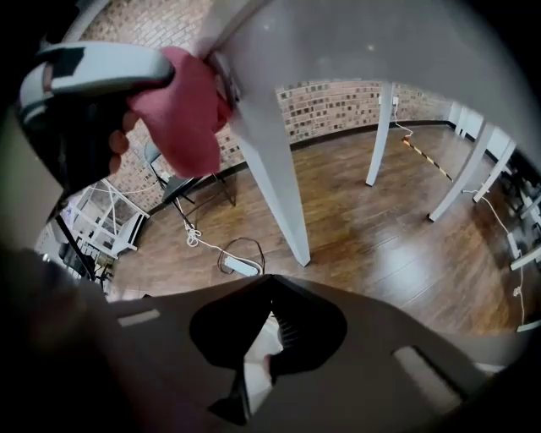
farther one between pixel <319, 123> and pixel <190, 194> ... Pixel <190, 194>
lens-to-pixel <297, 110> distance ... 0.987 m
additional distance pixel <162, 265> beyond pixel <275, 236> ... 0.173 m
